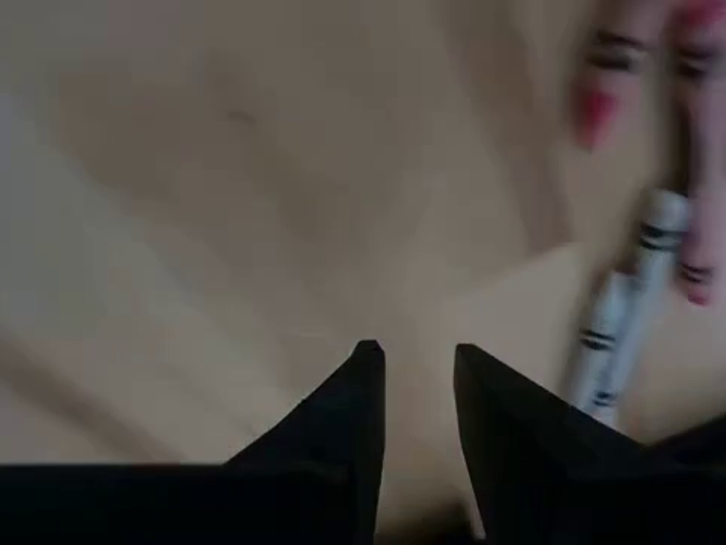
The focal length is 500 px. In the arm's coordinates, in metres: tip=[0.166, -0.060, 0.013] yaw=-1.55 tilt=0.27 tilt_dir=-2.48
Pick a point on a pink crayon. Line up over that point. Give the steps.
Pink crayon: at (604, 80)
Going straight down, the gripper lands at: (403, 292)
Offset right in the image ≈ 0.042 m
Offset up in the image ≈ 0.052 m
Image right, in the arm's axes = (cos(yaw), sin(yaw)) = (cos(-1.55), sin(-1.55)) = (0.021, -1.000)
Image up, in the arm's axes = (-sin(yaw), cos(yaw)) = (1.000, 0.021)
Move = offset right × image right + offset up × image up = 0.042 × (0.021, -1.000) + 0.052 × (1.000, 0.021) = (0.053, -0.041) m
New position = tip + move = (0.166, -0.060) + (0.053, -0.041) = (0.219, -0.101) m
Length of the move = √(0.053² + (-0.041)²) = 0.067 m
Lined up to begin with (within 0.02 m)? 0.067 ≥ 0.02, so no
